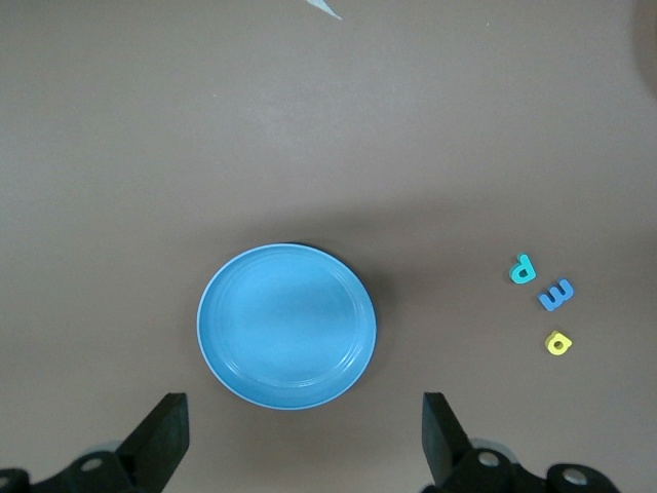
To be in line with the blue plate seen at (287,327), the fingertips should slide four centimetres to the left.
The camera sees the blue plate seen at (287,327) at a depth of forty-six centimetres.
